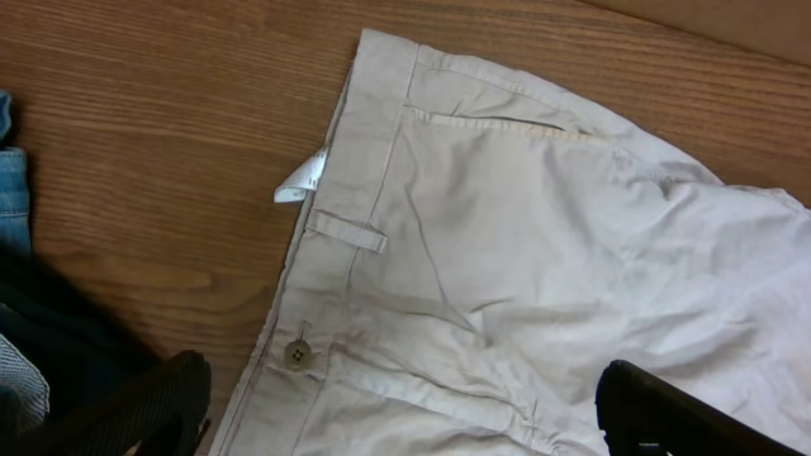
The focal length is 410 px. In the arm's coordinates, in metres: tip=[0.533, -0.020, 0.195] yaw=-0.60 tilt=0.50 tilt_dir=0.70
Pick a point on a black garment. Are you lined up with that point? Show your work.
Black garment: at (85, 354)
Where the gripper would land: (364, 282)
Gap right in the picture ≈ -0.169 m
Gap up in the picture ≈ -0.040 m
Picture right, in the arm's axes = (cos(yaw), sin(yaw)) = (cos(-0.60), sin(-0.60)) = (0.825, -0.565)
Picture up, in the arm's axes = (-sin(yaw), cos(yaw)) = (0.565, 0.825)
Move = gap right * picture right + gap up * picture up = -0.169 * (0.825, -0.565) + (-0.040) * (0.565, 0.825) = (-0.162, 0.062) m
Goal = tip + move = (0.533, -0.020) + (-0.162, 0.062) = (0.371, 0.042) m
Length of the move = sqrt((-0.162)^2 + 0.062^2) = 0.173 m
Lined up (within 0.02 m)? 0.173 >= 0.02, so no
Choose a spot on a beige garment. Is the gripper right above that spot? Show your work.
Beige garment: at (525, 248)
Where the gripper would land: (364, 282)
Gap right in the picture ≈ 0.117 m
Gap up in the picture ≈ 0.026 m
Picture right, in the arm's axes = (cos(yaw), sin(yaw)) = (cos(-0.60), sin(-0.60)) = (0.825, -0.565)
Picture up, in the arm's axes = (-sin(yaw), cos(yaw)) = (0.565, 0.825)
Move = gap right * picture right + gap up * picture up = 0.117 * (0.825, -0.565) + 0.026 * (0.565, 0.825) = (0.111, -0.045) m
Goal = tip + move = (0.533, -0.020) + (0.111, -0.045) = (0.644, -0.065) m
Length of the move = sqrt(0.111^2 + (-0.045)^2) = 0.120 m
Lined up (within 0.02 m)? 0.120 >= 0.02, so no
